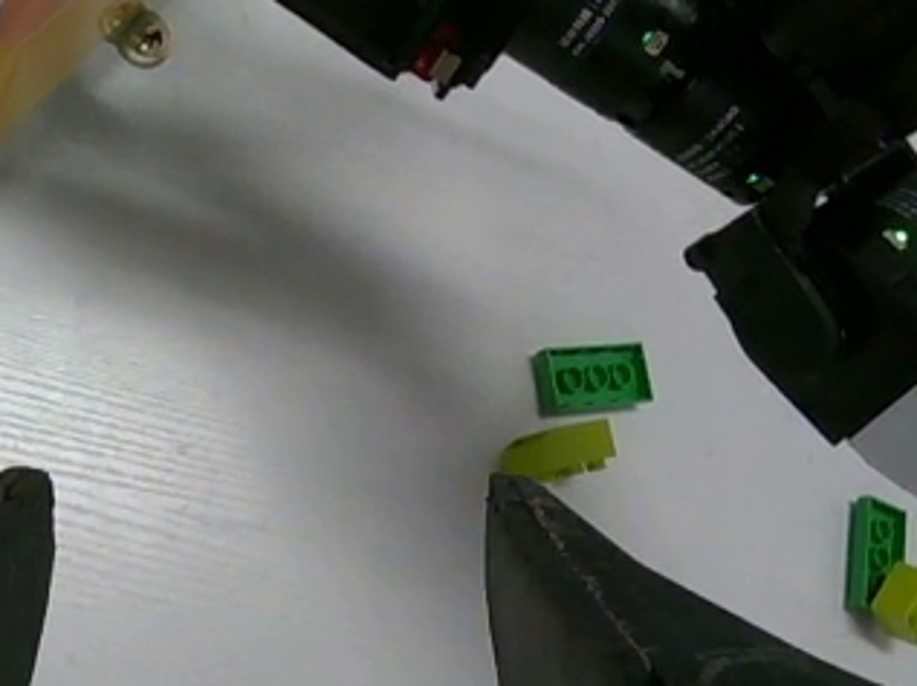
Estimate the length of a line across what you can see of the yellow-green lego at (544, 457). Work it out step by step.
Physical size ≈ 5.6 cm
Endpoints: (498, 468), (613, 441)
Size in the image = √((613 − 498)² + (468 − 441)²) = 118 px
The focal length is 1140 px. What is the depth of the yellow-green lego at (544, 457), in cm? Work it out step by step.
Depth = focal length × physical size / size in the image = 1140 × 5.6 / 118 = 54.1 cm
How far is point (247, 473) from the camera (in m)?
0.494
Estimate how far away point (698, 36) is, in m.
0.335
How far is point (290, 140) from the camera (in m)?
0.541
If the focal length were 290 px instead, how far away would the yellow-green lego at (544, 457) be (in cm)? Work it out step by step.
Depth = focal length × physical size / size in the image = 290 × 5.6 / 118 = 13.8 cm
